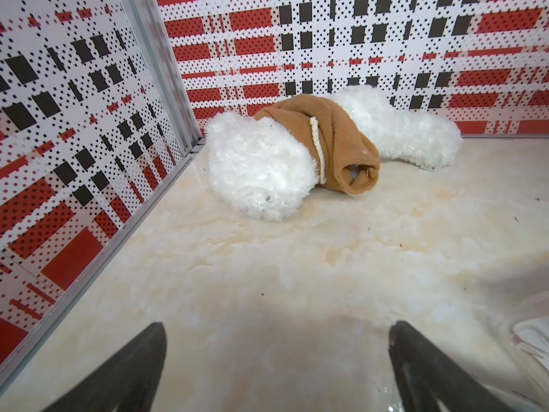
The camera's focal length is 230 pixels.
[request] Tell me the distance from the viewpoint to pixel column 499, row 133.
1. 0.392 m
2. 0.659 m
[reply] 1
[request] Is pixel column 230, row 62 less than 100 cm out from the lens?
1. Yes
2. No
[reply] 1
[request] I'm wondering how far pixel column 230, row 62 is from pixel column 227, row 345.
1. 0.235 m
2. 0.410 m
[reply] 2
